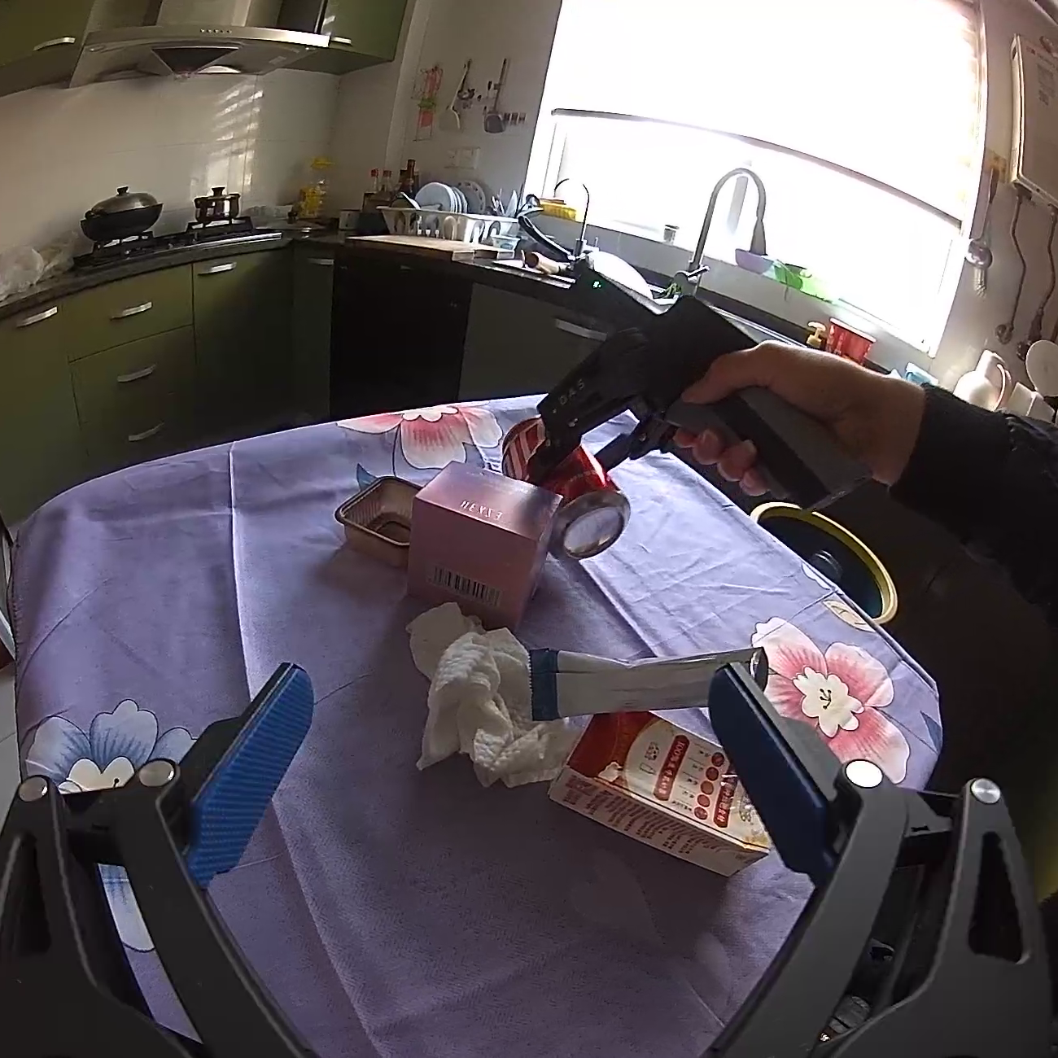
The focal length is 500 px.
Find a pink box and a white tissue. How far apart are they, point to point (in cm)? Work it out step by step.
Pink box: pixel (479, 526), depth ≈ 27.6 cm
White tissue: pixel (479, 696), depth ≈ 22.5 cm
Offset across the image ≈ 7.9 cm
Depth offset = 27.6 - 22.5 = 5.1 cm
Distance = √(offset across the image² + depth offset²) = √(7.9² + 5.1²) = 9.4 cm
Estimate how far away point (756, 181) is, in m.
0.854
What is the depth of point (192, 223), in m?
1.339
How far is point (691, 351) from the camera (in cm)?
24.8
